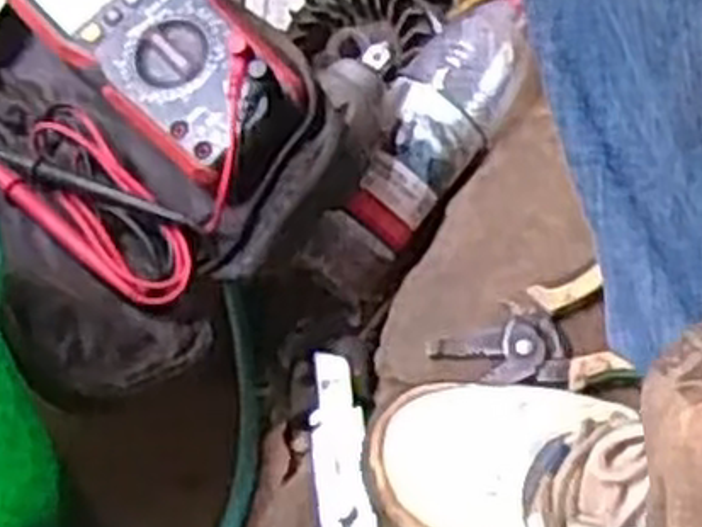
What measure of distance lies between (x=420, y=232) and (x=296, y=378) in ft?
0.372

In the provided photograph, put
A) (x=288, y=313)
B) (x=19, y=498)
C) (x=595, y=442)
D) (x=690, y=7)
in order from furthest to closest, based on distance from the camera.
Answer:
(x=288, y=313)
(x=19, y=498)
(x=595, y=442)
(x=690, y=7)

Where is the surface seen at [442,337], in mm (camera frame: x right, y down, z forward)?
(50, 40, 659)

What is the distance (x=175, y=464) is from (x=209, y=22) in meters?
0.251

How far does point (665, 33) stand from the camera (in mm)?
371

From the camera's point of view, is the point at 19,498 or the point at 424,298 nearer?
the point at 19,498

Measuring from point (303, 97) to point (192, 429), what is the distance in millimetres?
208

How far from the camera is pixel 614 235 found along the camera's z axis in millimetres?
430

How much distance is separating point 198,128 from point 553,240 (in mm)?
211

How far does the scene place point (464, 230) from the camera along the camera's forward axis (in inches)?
27.57

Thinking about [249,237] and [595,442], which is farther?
[249,237]

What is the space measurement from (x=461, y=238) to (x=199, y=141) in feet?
0.558

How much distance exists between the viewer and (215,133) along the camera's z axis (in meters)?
0.617

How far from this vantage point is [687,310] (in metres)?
0.434

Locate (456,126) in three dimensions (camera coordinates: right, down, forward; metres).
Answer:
(0.061, -0.079, 0.698)

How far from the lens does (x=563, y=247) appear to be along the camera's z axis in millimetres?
680

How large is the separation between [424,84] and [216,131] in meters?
0.145

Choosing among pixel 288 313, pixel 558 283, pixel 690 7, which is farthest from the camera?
pixel 288 313

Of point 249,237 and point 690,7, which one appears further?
point 249,237

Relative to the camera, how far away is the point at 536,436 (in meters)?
0.570

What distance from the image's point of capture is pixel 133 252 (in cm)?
67.3

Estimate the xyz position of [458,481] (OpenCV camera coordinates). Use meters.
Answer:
(0.049, 0.100, 0.559)

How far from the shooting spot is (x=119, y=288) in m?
0.638
